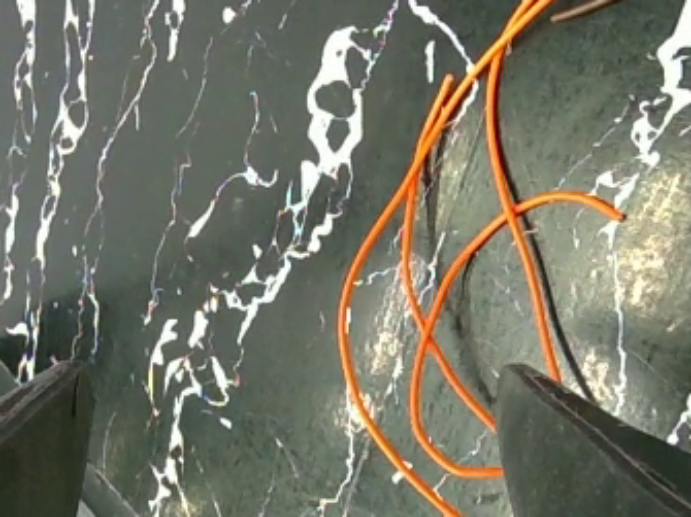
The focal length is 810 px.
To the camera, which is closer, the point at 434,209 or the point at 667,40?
the point at 667,40

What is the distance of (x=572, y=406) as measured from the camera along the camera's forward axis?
0.392ft

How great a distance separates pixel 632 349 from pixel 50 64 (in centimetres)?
29.2

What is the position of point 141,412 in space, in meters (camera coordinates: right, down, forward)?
(-0.081, 0.062, 0.316)

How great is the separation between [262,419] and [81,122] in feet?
0.537

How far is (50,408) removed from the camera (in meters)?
0.121

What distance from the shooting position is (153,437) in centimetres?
31.0

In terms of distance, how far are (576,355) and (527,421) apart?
0.067 m

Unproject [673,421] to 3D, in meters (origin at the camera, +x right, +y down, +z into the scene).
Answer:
(0.071, 0.036, 0.178)

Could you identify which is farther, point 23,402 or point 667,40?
point 667,40

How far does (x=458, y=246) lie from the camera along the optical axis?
21.6 cm

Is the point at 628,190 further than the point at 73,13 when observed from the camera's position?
No

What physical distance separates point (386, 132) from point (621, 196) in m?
0.072

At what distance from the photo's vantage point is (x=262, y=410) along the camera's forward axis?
267mm

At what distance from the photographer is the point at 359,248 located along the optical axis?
23.9 centimetres

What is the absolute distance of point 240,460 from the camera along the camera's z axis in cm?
27.5

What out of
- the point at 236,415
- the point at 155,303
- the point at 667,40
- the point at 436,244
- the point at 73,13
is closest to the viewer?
the point at 667,40

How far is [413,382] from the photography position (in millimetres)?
212

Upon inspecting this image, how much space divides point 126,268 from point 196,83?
0.269 feet

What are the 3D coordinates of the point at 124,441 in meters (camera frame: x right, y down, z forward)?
(-0.090, 0.075, 0.324)

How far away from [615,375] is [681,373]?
0.049 feet

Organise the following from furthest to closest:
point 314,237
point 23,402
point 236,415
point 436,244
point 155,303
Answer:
point 155,303
point 236,415
point 314,237
point 436,244
point 23,402

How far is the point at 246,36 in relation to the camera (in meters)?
0.273
